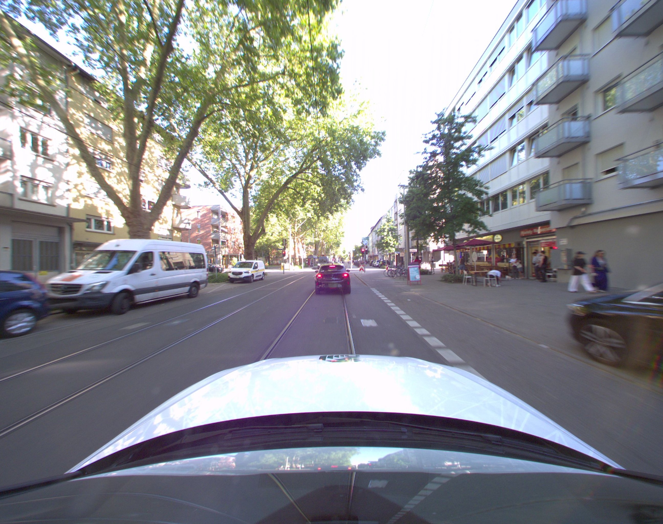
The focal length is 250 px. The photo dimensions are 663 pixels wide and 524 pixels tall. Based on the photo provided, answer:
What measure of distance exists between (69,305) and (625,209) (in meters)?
19.8

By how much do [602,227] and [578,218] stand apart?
1060 millimetres

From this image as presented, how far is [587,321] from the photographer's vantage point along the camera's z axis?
3.79 metres

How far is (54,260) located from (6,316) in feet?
58.4

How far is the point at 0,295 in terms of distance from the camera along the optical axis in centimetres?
539

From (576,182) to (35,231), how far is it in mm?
31517

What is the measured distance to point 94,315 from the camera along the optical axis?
785 centimetres

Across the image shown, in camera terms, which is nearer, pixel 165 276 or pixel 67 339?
pixel 67 339

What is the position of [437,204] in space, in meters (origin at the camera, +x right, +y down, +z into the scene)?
(6.15, -3.37, 15.14)

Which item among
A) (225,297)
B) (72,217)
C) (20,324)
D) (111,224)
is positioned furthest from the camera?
(111,224)

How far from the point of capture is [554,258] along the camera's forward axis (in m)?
13.2

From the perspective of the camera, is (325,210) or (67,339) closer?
(67,339)

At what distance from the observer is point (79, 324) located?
6.92 metres

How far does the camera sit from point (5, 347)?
196 inches

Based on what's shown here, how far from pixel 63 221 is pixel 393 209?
55.8 metres

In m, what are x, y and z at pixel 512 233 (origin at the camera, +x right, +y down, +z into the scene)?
(13.16, -2.00, 18.52)

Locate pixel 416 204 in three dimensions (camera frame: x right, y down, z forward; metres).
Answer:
(5.19, -3.60, 16.03)

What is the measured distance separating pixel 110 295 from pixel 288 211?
25085 mm

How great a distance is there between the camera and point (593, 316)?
3.93 m

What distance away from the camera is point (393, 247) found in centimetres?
4557

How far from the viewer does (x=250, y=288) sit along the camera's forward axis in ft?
49.0

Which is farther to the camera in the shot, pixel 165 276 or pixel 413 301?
pixel 165 276

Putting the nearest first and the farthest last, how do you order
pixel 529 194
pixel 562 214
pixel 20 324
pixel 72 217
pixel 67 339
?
pixel 67 339
pixel 20 324
pixel 562 214
pixel 529 194
pixel 72 217
